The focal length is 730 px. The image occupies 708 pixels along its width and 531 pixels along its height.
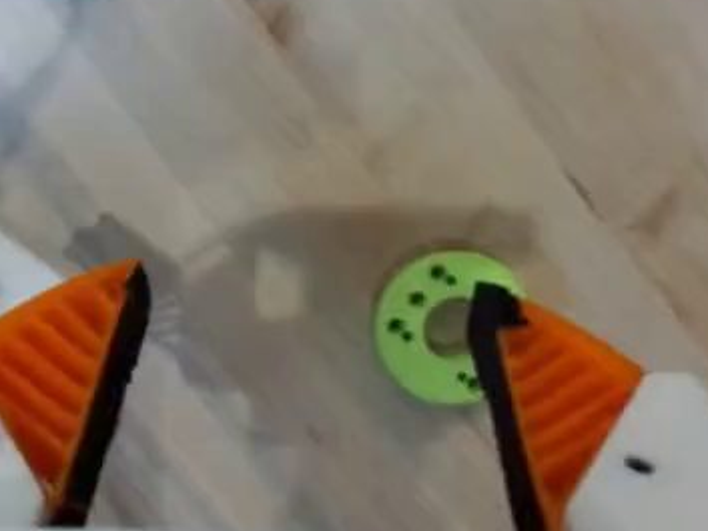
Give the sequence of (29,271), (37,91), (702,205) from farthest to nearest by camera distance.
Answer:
1. (702,205)
2. (37,91)
3. (29,271)

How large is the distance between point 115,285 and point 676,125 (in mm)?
372

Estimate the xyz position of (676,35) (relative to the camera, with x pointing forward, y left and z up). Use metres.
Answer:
(0.441, -0.187, 0.134)

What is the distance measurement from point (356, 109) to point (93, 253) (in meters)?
0.18

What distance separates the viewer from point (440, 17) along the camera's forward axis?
0.43 metres

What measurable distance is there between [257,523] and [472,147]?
0.26 m

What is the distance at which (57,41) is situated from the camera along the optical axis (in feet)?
1.35

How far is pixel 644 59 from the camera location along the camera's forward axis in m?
0.44

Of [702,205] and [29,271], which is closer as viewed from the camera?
[29,271]

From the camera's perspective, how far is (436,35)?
0.43 meters

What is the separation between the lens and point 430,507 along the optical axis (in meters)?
0.45

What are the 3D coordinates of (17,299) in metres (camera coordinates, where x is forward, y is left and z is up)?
(0.246, 0.117, -0.012)

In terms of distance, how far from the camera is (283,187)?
0.43m

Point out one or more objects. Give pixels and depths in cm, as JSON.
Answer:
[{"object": "perforated green disc", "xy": [440, 325], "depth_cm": 43.8}]

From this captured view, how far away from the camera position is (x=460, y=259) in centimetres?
42.1

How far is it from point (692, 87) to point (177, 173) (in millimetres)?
305

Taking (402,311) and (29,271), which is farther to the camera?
(402,311)

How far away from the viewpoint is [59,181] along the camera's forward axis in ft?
1.37
